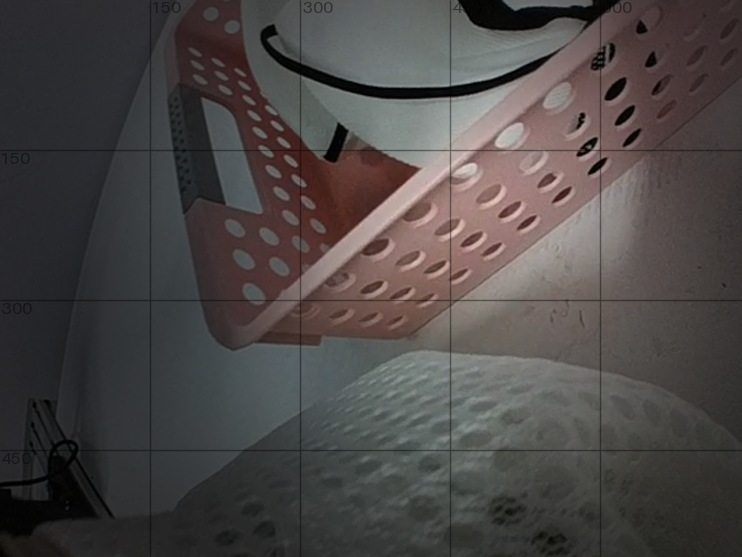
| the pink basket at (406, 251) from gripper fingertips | 7.0 cm |
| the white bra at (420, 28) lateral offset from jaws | Right 1.5 cm |
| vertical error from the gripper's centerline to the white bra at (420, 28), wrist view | Up 10.1 cm |
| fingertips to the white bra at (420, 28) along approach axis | 13.9 cm |
